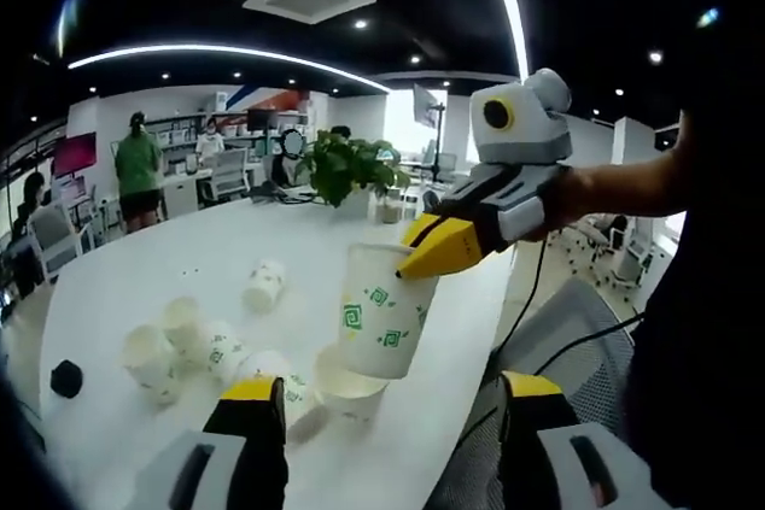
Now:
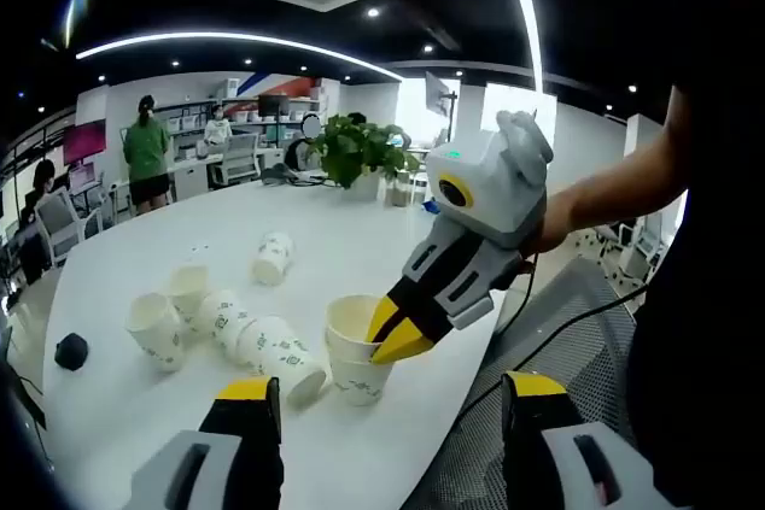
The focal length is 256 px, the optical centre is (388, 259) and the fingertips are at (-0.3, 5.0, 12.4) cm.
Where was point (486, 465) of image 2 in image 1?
[490, 483]
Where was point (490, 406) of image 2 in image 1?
[490, 429]
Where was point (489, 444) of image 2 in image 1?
[490, 462]
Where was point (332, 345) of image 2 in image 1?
[327, 377]
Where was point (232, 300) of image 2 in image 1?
[226, 332]
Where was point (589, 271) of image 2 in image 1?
[585, 292]
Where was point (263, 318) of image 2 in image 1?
[259, 353]
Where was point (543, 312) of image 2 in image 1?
[538, 336]
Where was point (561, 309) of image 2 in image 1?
[557, 332]
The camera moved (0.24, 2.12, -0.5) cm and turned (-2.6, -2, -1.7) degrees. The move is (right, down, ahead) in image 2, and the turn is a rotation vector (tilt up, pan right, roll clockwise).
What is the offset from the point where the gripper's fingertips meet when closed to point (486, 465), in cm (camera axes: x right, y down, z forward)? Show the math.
Same point in image 1: (490, 483)
Lens distortion: too large to triangulate
Depth ≈ 16.5 cm
Right of the camera ≈ 9.2 cm
Down from the camera ≈ 19.2 cm
From the fingertips = (right, down, depth) − fingertips = (9.2, 19.2, 16.5) − (-0.3, 5.0, 12.4) = (9.5, 14.2, 4.1) cm
Would closing now pinch that exact spot? no
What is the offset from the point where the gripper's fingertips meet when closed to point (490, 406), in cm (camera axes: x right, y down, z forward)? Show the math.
Same point in image 1: (490, 429)
Lens distortion: too large to triangulate
Depth ≈ 23.3 cm
Right of the camera ≈ 11.4 cm
Down from the camera ≈ 16.4 cm
From the fingertips = (right, down, depth) − fingertips = (11.4, 16.4, 23.3) − (-0.3, 5.0, 12.4) = (11.7, 11.4, 10.9) cm
Would closing now pinch that exact spot? no
